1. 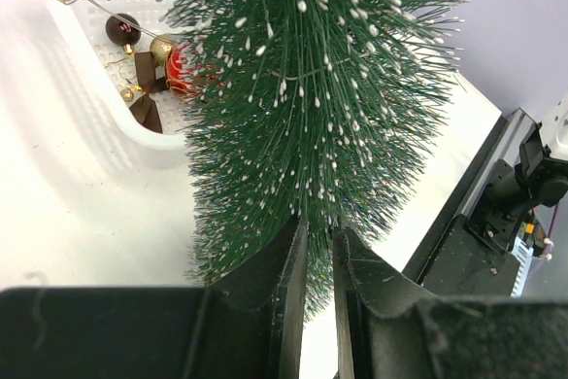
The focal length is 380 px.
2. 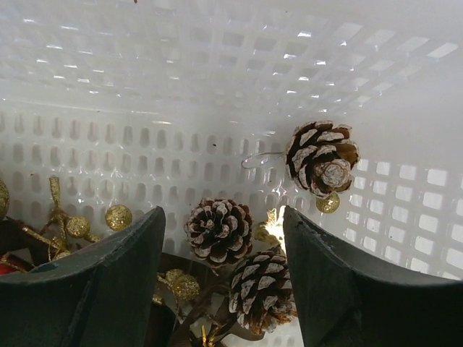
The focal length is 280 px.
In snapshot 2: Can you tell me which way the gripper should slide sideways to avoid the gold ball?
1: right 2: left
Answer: 2
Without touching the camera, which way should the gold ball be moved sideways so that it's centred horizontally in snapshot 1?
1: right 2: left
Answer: 1
